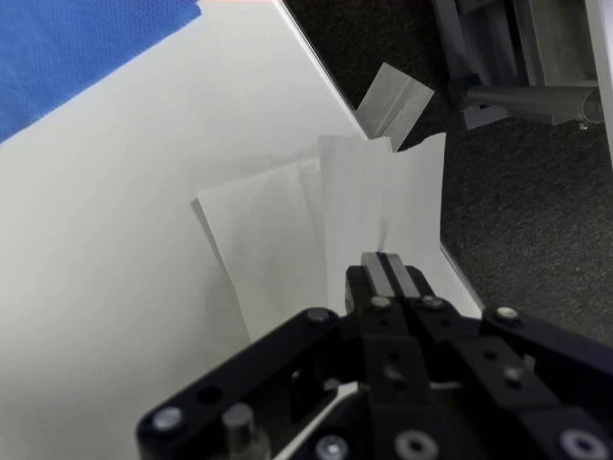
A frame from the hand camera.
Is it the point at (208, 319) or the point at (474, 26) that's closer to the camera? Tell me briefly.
That's the point at (208, 319).
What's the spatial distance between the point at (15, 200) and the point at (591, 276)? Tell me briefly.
About 137.6cm, straight-line.
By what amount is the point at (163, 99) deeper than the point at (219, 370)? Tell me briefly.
About 23.7cm.
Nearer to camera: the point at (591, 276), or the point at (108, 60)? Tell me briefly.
The point at (108, 60) is nearer the lens.
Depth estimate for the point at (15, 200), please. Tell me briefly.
The camera is 36.9cm from the point at (15, 200).
